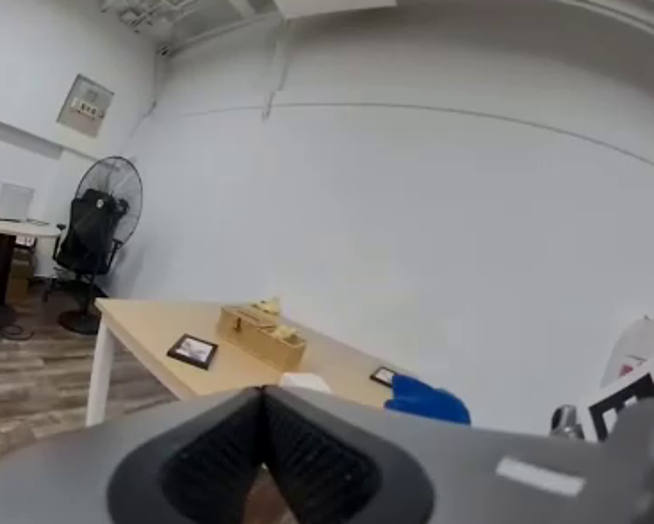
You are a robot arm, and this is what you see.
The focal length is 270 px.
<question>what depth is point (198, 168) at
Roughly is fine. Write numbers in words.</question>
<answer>Two hundred two centimetres.</answer>
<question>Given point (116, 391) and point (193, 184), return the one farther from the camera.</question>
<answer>Point (193, 184).</answer>
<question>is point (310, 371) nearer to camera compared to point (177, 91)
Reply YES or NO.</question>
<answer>YES.</answer>
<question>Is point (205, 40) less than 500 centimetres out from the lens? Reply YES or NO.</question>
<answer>YES.</answer>
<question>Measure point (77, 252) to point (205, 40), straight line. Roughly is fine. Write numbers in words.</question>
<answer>Two hundred seventy centimetres.</answer>
